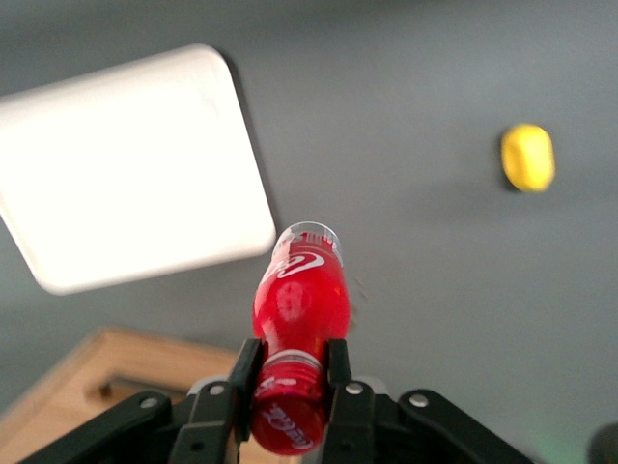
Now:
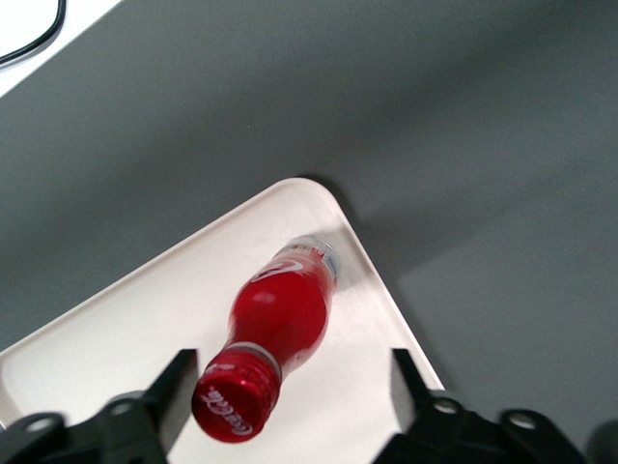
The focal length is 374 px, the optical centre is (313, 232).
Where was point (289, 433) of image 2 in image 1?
[172, 213]
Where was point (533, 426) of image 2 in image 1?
on the gripper
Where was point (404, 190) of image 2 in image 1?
[273, 79]
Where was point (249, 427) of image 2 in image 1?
moved
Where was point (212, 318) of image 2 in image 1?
[137, 126]
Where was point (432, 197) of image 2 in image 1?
[289, 88]
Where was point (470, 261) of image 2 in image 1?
[302, 135]
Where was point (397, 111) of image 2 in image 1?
[281, 25]
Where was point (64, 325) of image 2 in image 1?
[31, 103]
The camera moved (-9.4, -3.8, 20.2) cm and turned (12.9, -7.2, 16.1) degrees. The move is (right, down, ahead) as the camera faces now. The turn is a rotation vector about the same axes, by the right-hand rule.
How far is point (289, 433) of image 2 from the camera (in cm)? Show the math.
In image 1: (172, 213)
Lens distortion: small
Without the rotation = (172, 213) rotated by (-12.9, 7.2, -16.1) degrees = (232, 329)
Disparity in y = 329 − 433 = -104 px
Pixels from centre = 329 − 232 = 97 px
Depth = (focal length × move down − pixels from centre × move ahead) ÷ disparity = (374 × (-3.8) − 97 × 20.2) ÷ (-104) = (-1421.2 − 1959.4) ÷ (-104) = -3380.6 ÷ (-104) = 32.5 cm
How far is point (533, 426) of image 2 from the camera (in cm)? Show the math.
In image 1: it moves with the camera, so can't triangulate
Depth by eye ≈ 8.8 cm
